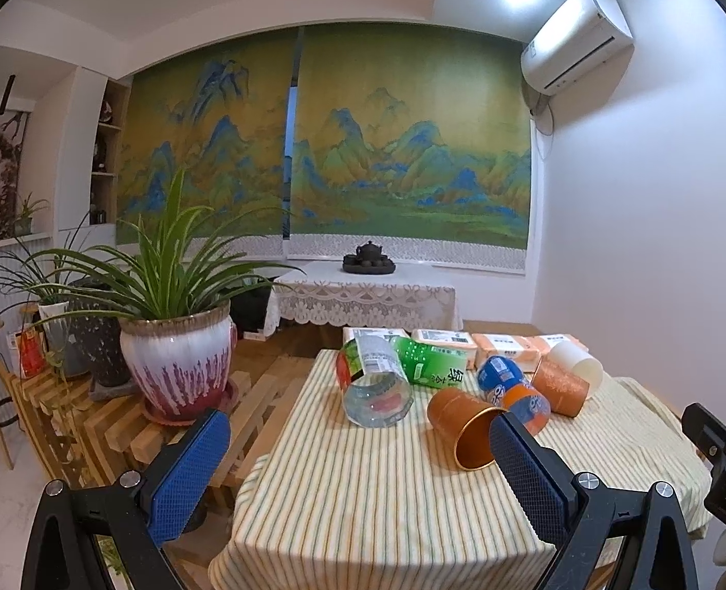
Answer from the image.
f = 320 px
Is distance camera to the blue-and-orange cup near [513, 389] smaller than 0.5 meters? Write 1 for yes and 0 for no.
1
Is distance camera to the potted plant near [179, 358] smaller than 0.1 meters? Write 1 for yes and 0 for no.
0
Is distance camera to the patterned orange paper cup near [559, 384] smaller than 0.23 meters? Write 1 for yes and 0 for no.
0
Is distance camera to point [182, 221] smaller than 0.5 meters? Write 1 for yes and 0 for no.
1
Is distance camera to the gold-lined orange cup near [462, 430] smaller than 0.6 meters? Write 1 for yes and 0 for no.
1
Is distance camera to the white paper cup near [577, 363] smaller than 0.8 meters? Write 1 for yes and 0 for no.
1
